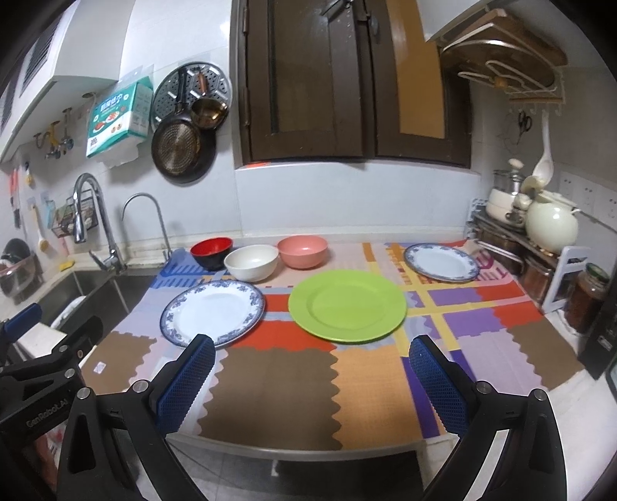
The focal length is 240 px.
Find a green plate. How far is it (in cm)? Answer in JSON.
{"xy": [337, 305], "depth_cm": 44.7}
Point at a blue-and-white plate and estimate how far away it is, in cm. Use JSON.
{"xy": [221, 310], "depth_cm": 44.7}
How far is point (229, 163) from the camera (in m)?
0.602
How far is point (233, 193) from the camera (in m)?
0.645
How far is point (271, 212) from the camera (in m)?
0.673
